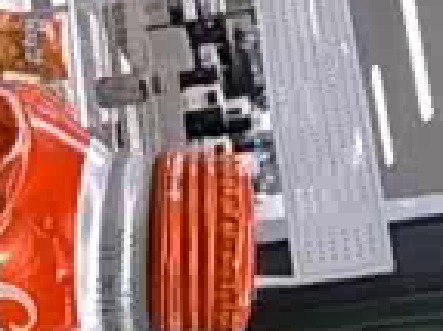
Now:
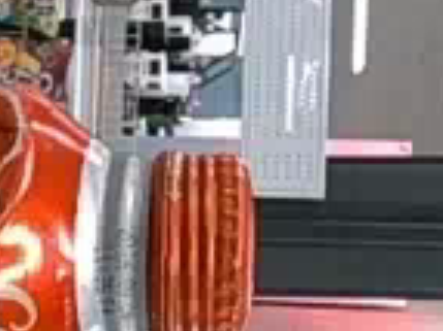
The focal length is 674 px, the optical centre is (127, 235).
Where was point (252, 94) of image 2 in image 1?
[290, 169]
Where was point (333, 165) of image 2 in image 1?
[400, 230]
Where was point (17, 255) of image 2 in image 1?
moved
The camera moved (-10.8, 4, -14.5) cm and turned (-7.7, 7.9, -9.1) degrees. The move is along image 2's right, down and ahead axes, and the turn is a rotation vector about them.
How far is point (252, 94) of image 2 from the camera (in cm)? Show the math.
Match in image 1: (290, 169)
Lens distortion: small
With the camera's turn undone = (290, 169) rotated by (7.7, -7.9, 9.1) degrees = (212, 98)
Parallax in x = 212 − 252 = -40 px
Pixels from centre = 212 − 127 = 85 px
Depth = (focal length × move right − pixels from centre × move ahead) ÷ parallax = (674 × (-10.8) − 85 × (-14.5)) ÷ (-40) = (-7279.2 − (-1232.5)) ÷ (-40) = -6046.7 ÷ (-40) = 151.2 cm
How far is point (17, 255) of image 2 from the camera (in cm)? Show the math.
Match in image 1: it moved, so can't triangulate
Depth by eye ≈ 11.7 cm
